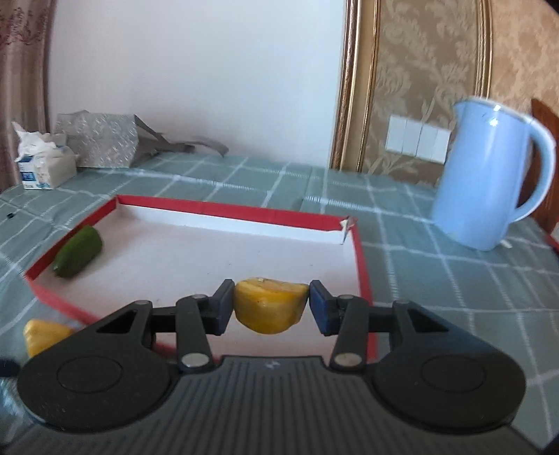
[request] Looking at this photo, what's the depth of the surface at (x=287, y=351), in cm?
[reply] Estimated at 18.2 cm.
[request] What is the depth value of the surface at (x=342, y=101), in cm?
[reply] That's 55.4 cm.
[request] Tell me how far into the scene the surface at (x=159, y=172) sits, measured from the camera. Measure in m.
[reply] Roughly 0.492 m from the viewpoint.
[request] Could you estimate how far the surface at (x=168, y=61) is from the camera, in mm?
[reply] Somewhere near 665 mm.
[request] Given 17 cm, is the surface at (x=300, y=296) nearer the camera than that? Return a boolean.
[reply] True
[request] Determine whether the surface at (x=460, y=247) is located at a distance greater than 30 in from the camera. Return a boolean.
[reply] False
